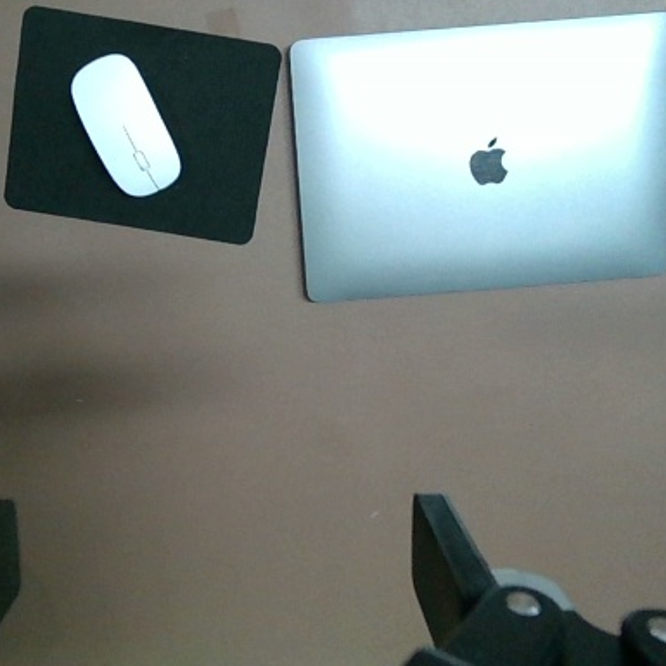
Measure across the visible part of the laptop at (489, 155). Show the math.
Physical span ≈ 21.0 cm
Edges: (480, 27), (500, 288)
Apparent span = sqrt((500 - 480)^2 + (288 - 27)^2) = 262 px
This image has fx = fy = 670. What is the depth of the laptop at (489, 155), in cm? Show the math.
Distance from the camera = focal length * physical span / apparent span = 670 * 21.0 / 262 = 53.7 cm
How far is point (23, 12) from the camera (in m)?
0.53
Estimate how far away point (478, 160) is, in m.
0.54
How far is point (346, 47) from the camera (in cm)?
52.5
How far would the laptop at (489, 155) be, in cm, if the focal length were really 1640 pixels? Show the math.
Distance from the camera = focal length * physical span / apparent span = 1640 * 21.0 / 262 = 131.5 cm
